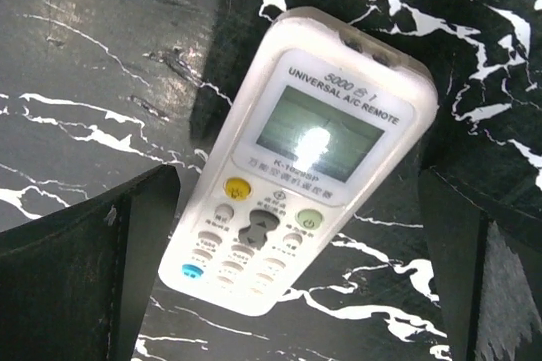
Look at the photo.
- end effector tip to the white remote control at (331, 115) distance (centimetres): 4
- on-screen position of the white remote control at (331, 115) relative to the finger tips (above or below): above
